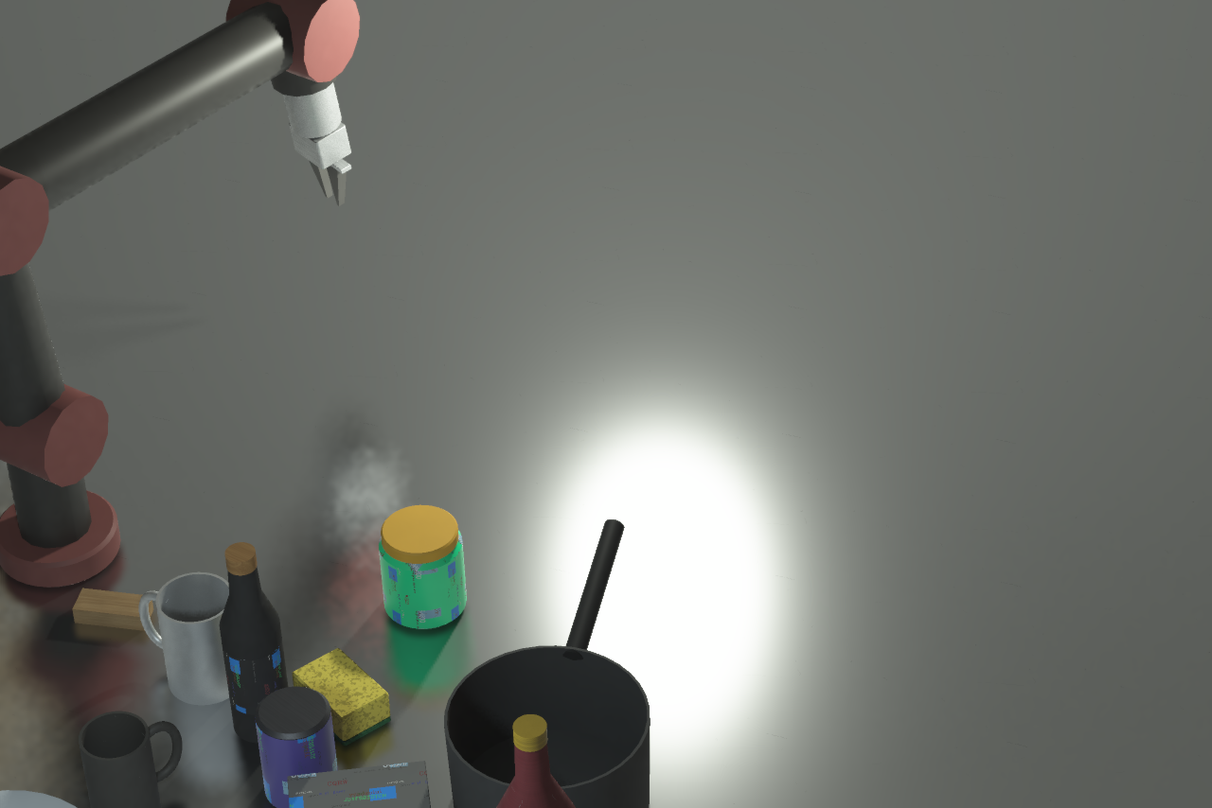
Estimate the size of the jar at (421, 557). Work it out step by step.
True span ≈ 13.0 cm
Edge pixels: (417, 505), (427, 628)
Apparent span = √((427 − 417)² + (628 − 505)²) = 123 px
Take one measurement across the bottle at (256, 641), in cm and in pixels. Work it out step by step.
True span ≈ 5.8 cm
Edge pixels: (223, 646), (281, 638)
Apparent span = √((281 − 223)² + (646 − 638)²) = 59 px
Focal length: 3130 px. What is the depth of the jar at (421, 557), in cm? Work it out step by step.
Depth = focal length × true span ÷ apparent span = 3130 × 13.0 ÷ 123 = 330.8 cm
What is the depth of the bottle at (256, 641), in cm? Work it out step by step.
Depth = focal length × true span ÷ apparent span = 3130 × 5.8 ÷ 59 = 307.7 cm
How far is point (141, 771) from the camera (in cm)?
303.4
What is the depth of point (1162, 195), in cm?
388.2
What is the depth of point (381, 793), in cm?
301.1
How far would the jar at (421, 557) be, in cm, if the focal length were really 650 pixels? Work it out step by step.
Depth = focal length × true span ÷ apparent span = 650 × 13.0 ÷ 123 = 68.7 cm
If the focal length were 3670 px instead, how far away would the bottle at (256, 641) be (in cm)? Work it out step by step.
Depth = focal length × true span ÷ apparent span = 3670 × 5.8 ÷ 59 = 360.8 cm
